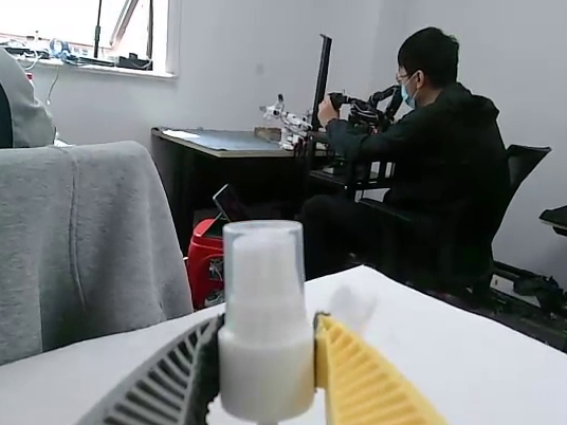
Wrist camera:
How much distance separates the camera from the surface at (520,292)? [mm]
2364 millimetres
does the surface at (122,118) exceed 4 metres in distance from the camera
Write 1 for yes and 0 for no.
0
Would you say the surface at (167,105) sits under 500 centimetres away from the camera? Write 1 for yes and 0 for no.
1
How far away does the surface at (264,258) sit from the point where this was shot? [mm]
115 millimetres
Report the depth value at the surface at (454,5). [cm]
276.2 centimetres
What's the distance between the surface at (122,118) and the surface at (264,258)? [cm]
257.4 centimetres
